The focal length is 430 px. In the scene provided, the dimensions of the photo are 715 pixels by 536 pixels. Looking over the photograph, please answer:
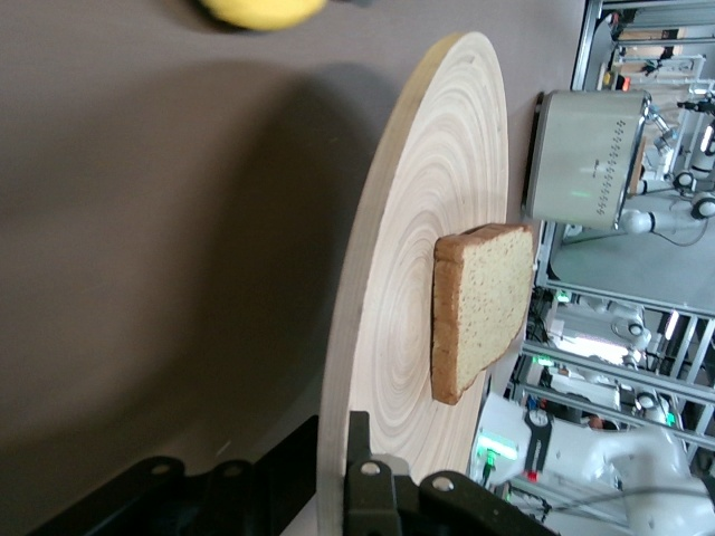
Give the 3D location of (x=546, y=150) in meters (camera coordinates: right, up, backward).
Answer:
(0.368, 0.243, -0.851)

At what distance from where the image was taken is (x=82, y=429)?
0.141 m

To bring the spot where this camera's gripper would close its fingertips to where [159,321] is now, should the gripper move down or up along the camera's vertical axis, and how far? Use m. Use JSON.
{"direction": "up", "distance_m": 0.044}

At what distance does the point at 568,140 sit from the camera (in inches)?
32.31

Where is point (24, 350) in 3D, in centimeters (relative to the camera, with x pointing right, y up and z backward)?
(-9.5, -2.2, -12.1)

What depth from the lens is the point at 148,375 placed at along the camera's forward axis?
16.0cm

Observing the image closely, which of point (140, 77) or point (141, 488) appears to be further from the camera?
point (140, 77)

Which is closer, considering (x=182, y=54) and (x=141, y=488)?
(x=141, y=488)

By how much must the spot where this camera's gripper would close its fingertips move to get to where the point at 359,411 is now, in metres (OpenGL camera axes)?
(0.010, 0.009, -0.003)

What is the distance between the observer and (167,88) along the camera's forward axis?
14.4 cm

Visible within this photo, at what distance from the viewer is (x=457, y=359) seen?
0.257 meters

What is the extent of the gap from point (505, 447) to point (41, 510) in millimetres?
916

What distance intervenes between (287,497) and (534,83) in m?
0.849

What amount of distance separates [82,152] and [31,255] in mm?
32

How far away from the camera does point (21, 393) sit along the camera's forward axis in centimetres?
12.2

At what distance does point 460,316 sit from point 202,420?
0.480 feet

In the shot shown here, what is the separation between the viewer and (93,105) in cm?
12.5

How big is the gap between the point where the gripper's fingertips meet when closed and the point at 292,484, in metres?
0.046

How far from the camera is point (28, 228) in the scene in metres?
0.116

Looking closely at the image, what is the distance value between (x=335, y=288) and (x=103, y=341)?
149 millimetres

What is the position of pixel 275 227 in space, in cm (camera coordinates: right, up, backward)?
(-4.1, 2.2, -20.9)

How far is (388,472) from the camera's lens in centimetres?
11.7

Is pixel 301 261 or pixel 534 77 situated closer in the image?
pixel 301 261

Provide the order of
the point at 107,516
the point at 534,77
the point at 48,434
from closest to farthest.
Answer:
the point at 107,516 → the point at 48,434 → the point at 534,77

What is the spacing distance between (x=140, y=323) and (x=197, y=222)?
0.139 ft

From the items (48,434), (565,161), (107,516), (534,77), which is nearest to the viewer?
(107,516)

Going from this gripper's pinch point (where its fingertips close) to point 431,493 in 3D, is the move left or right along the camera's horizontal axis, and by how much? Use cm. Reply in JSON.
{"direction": "right", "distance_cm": 2.8}
